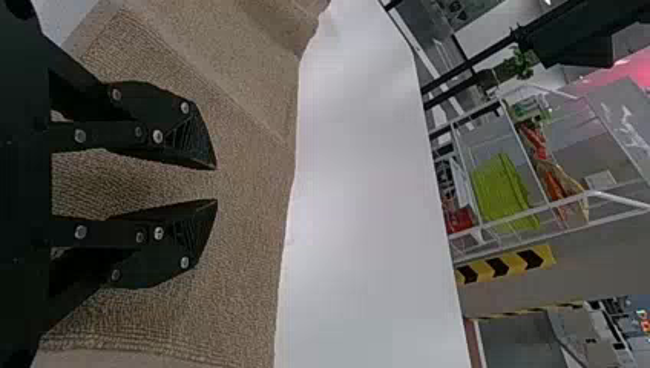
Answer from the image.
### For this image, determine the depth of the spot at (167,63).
9.4 inches

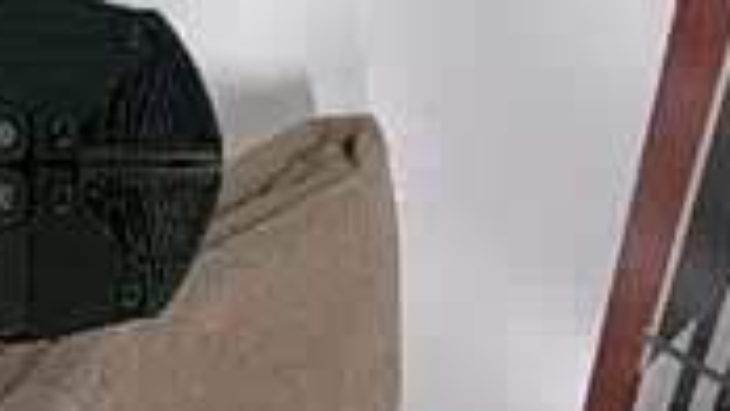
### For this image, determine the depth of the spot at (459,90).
16.9 inches

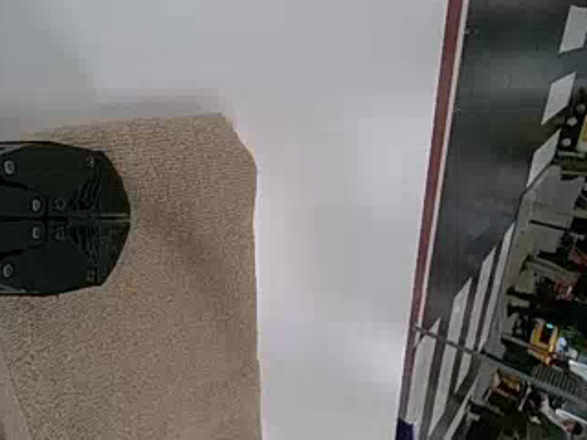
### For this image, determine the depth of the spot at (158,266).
9.0 inches

